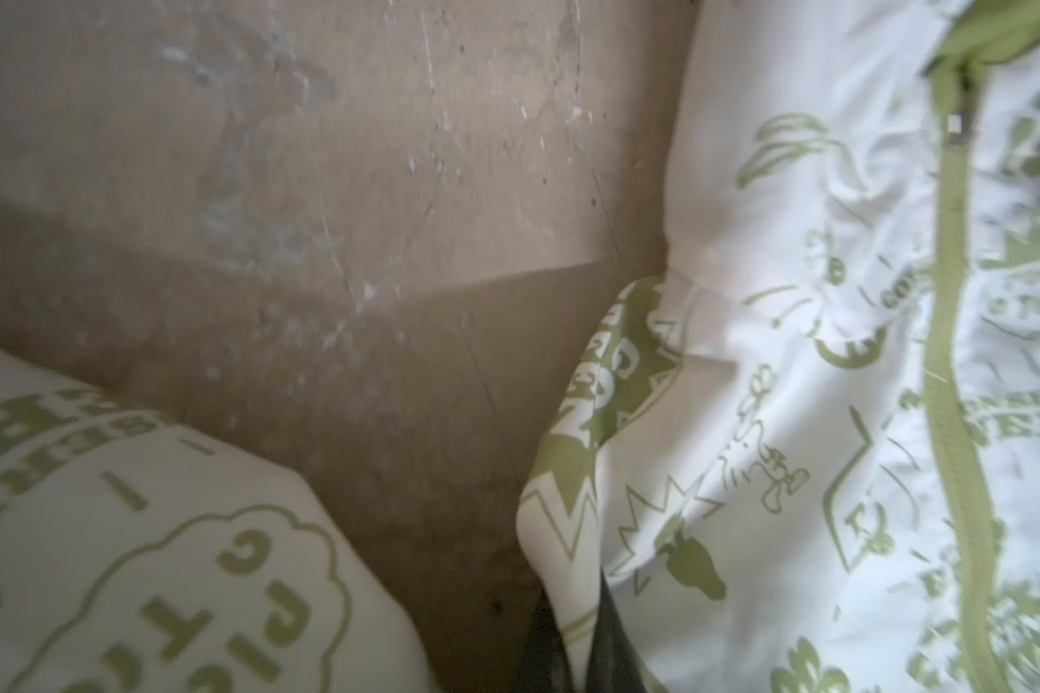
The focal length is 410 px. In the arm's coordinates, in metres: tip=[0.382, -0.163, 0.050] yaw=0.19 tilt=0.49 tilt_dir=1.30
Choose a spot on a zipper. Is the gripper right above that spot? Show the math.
Zipper: at (957, 461)
Where the gripper would land: (548, 525)
Offset right in the picture ≈ 0.136 m
Offset up in the picture ≈ 0.015 m
Picture right, in the arm's axes = (cos(yaw), sin(yaw)) = (cos(0.19), sin(0.19)) = (0.982, 0.189)
Picture up, in the arm's axes = (-sin(yaw), cos(yaw)) = (-0.189, 0.982)
Move = offset right × picture right + offset up × picture up = 0.136 × (0.982, 0.189) + 0.015 × (-0.189, 0.982) = (0.131, 0.040) m
Target = tip + move = (0.382, -0.163) + (0.131, 0.040) = (0.513, -0.123) m
Distance to move = √(0.131² + 0.040²) = 0.137 m
Lined up (within 0.02 m)? 0.137 ≥ 0.02, so no
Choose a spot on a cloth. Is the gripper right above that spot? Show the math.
Cloth: at (925, 331)
Where the gripper would land: (548, 525)
Offset right in the picture ≈ 0.119 m
Offset up in the picture ≈ 0.056 m
Picture right, in the arm's axes = (cos(yaw), sin(yaw)) = (cos(0.19), sin(0.19)) = (0.982, 0.189)
Picture up, in the arm's axes = (-sin(yaw), cos(yaw)) = (-0.189, 0.982)
Move = offset right × picture right + offset up × picture up = 0.119 × (0.982, 0.189) + 0.056 × (-0.189, 0.982) = (0.106, 0.077) m
Target = tip + move = (0.382, -0.163) + (0.106, 0.077) = (0.488, -0.086) m
Distance to move = √(0.106² + 0.077²) = 0.131 m
Lined up (within 0.02 m)? 0.131 ≥ 0.02, so no
